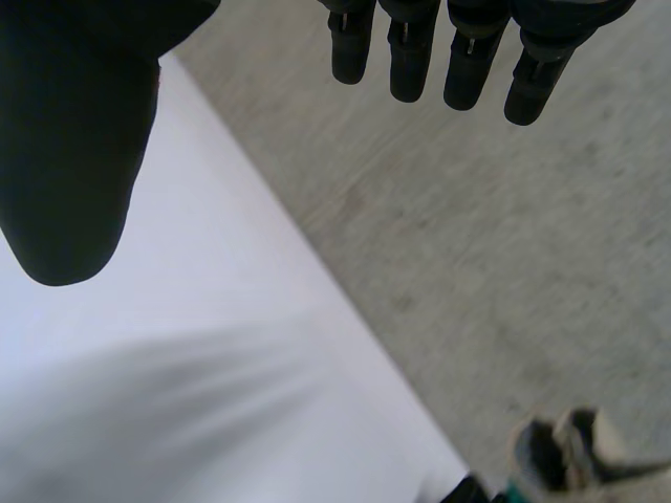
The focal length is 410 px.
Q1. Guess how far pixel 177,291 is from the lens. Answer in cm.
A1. 33.0 cm

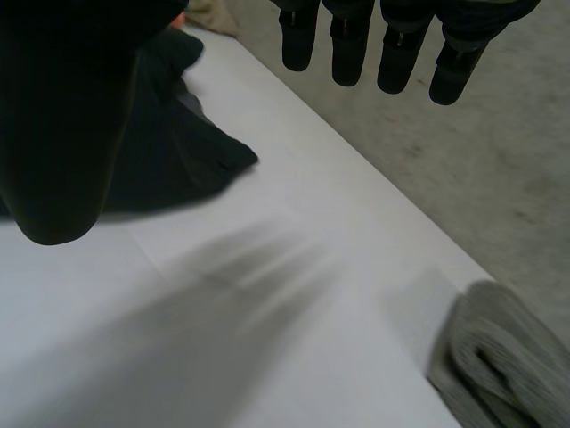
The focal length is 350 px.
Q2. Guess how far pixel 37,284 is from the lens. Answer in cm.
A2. 18.2 cm

